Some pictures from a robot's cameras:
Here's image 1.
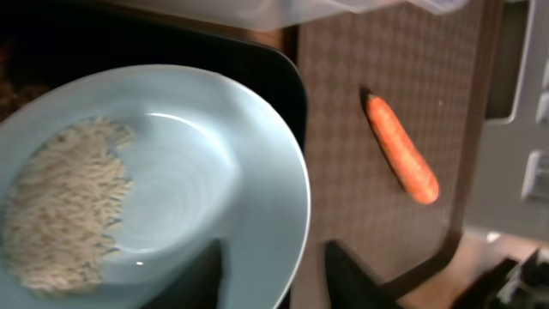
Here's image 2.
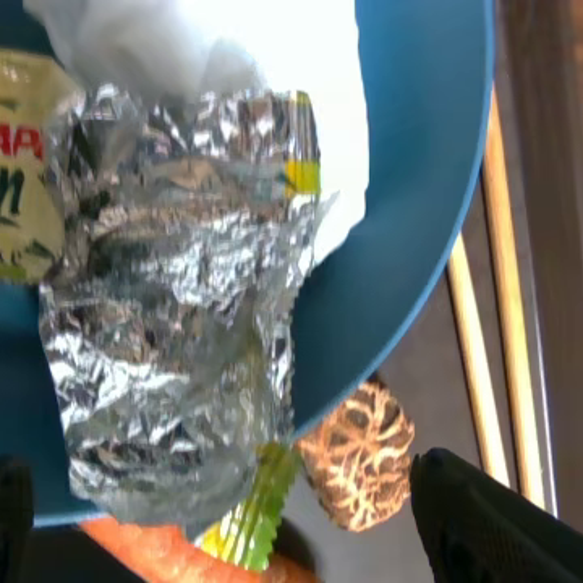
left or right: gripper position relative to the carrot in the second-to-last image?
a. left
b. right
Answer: a. left
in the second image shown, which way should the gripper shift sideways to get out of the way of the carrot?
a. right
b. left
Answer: a. right
